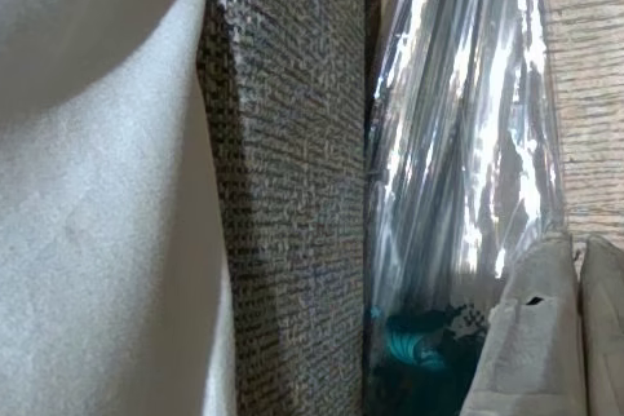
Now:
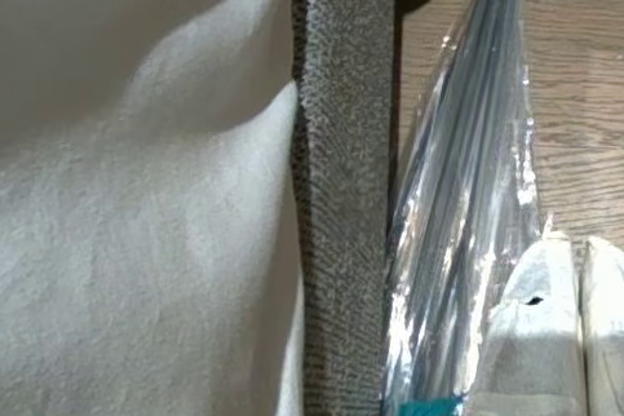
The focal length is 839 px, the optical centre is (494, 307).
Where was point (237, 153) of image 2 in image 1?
[93, 131]
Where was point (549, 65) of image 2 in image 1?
out of view
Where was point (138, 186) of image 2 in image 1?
out of view
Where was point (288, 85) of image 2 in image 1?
out of view
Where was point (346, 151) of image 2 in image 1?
[297, 48]
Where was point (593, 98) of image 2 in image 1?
out of view
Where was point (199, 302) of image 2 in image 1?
out of view
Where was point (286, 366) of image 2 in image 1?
[208, 401]
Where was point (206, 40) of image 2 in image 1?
out of view
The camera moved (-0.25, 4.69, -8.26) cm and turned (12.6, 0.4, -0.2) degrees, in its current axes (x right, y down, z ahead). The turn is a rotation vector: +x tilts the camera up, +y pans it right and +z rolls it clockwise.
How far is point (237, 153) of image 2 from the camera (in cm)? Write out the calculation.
In image 1: (93, 131)
Lens distortion: small
With the camera's turn undone = (93, 131) rotated by (-12.6, -0.4, 0.2) degrees = (95, 316)
Shift in y = 316 - 153 = 163 px
Pixels from centre = 316 - 307 = 9 px
Depth = (focal length * move down - pixels from centre * move ahead) / shift = (839 * 4.69 - 9 * (-8.26)) / 163 = (3934.91 - (-74.34)) / 163 = 4009.25 / 163 = 24.6 cm
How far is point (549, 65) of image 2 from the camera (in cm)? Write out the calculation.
In image 1: out of view, so can't triangulate
Depth: about 65.1 cm
